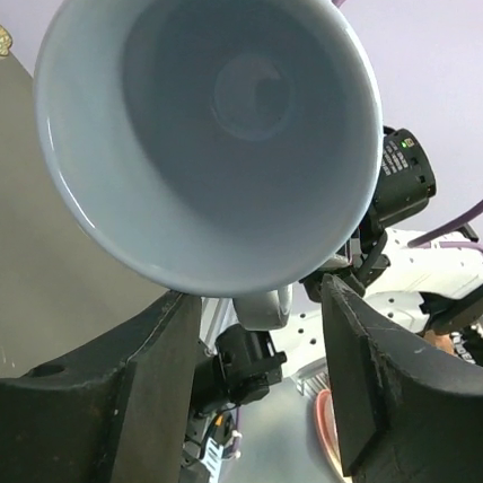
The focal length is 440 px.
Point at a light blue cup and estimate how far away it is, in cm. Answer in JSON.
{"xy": [209, 105], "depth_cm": 14.1}
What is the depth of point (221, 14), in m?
0.109
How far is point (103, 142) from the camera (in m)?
0.117
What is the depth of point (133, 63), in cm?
11.6
